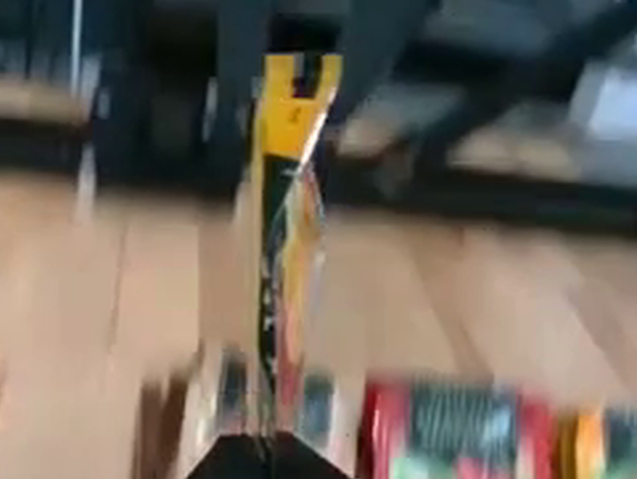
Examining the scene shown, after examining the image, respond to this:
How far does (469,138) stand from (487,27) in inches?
12.01

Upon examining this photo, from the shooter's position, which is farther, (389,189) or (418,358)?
(389,189)

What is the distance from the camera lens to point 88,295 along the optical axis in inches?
18.43

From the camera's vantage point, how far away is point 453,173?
666 millimetres

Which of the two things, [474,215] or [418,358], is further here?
[474,215]

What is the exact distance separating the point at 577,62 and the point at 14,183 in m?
0.372

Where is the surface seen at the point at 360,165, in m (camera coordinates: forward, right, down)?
(0.627, 0.026, -0.051)

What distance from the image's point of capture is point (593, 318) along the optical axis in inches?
21.99

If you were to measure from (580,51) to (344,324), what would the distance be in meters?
0.238

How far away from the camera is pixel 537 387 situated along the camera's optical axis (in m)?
0.478

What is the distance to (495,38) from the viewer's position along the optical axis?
85.9 centimetres

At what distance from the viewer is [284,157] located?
0.111m

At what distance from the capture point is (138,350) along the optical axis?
1.421 ft

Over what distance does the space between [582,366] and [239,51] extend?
1.297 ft

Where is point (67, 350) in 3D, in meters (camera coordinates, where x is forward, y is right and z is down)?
(0.420, -0.128, 0.056)

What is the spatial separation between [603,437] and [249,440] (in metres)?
0.267

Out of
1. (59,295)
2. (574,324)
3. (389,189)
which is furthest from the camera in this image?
(389,189)

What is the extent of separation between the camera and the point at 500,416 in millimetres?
330

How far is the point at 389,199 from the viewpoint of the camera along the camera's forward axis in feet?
2.031

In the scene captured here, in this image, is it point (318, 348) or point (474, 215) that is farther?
point (474, 215)

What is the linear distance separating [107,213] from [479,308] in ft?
0.795

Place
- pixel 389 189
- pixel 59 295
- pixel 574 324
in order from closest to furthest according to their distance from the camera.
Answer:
pixel 59 295 < pixel 574 324 < pixel 389 189

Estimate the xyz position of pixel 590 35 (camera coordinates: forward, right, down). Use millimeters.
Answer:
(584, 164, -124)
